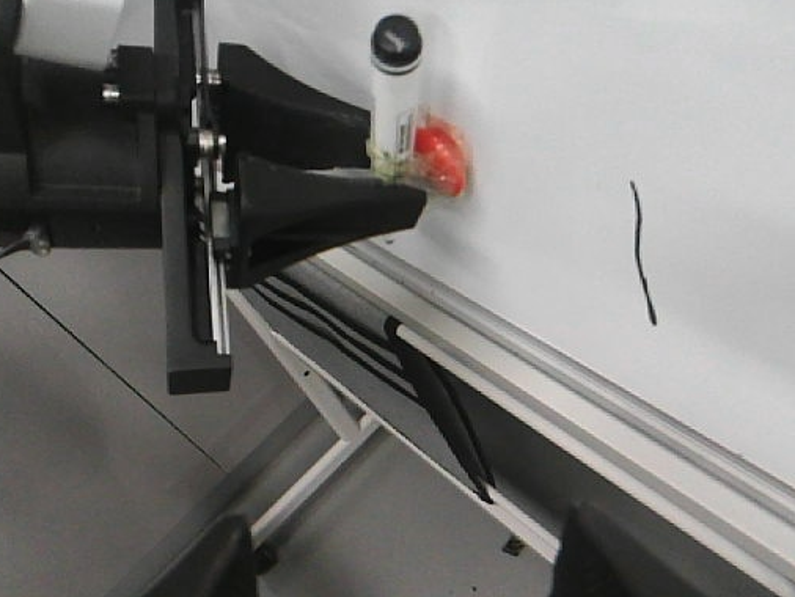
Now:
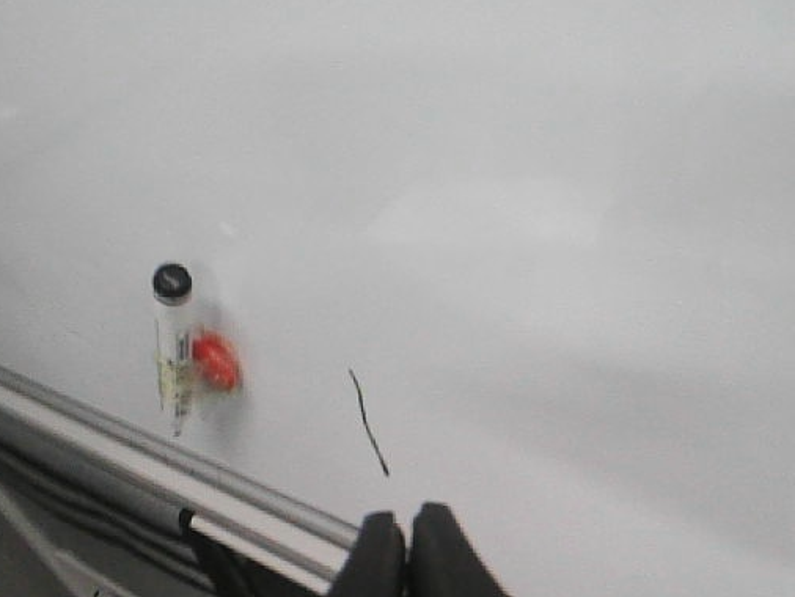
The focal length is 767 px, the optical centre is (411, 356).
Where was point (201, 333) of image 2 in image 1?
[427, 118]
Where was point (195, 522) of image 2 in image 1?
[401, 331]
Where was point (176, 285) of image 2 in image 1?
[401, 46]
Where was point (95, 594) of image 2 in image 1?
[305, 373]
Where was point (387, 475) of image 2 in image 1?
[654, 323]
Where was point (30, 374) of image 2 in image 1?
hidden
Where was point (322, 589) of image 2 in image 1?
[536, 423]
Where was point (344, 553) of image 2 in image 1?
[570, 394]
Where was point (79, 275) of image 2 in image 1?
[284, 36]
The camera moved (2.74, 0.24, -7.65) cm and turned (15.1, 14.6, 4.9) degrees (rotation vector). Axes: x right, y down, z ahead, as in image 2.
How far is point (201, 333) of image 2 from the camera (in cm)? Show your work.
Match in image 1: (427, 118)
Lens distortion: small
Corrected for the turn = (427, 118) rotated by (-15.1, -14.6, -4.9) degrees = (219, 332)
Parallax in x = 219 - 201 = 18 px
Pixels from centre = 219 - 411 = -192 px
Depth = (focal length * move right - pixels from centre * move ahead) / parallax = (767 * 2.74 - (-192) * (-7.65)) / 18 = (2101.58 - 1468.8) / 18 = 632.78 / 18 = 35.2 cm
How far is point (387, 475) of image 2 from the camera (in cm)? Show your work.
Match in image 1: (654, 323)
Lens distortion: small
Corrected for the turn = (654, 323) rotated by (-15.1, -14.6, -4.9) degrees = (458, 513)
Parallax in x = 458 - 387 = 71 px
Pixels from centre = 458 - 411 = 47 px
Depth = (focal length * move right - pixels from centre * move ahead) / parallax = (767 * 2.74 - 47 * (-7.65)) / 71 = (2101.58 - (-359.55)) / 71 = 2461.13 / 71 = 34.7 cm
